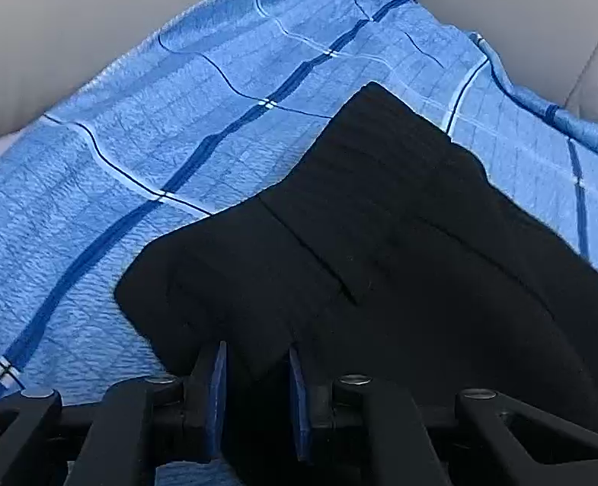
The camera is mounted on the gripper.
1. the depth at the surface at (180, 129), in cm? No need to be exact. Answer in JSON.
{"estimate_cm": 28}
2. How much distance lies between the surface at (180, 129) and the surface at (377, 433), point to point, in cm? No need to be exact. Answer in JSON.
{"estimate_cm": 23}
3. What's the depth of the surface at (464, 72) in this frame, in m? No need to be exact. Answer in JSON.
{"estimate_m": 0.48}
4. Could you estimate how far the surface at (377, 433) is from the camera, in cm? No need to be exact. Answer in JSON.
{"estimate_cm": 8}
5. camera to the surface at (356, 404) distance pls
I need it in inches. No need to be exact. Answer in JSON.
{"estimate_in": 4}
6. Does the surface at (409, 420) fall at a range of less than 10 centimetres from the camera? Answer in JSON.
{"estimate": true}
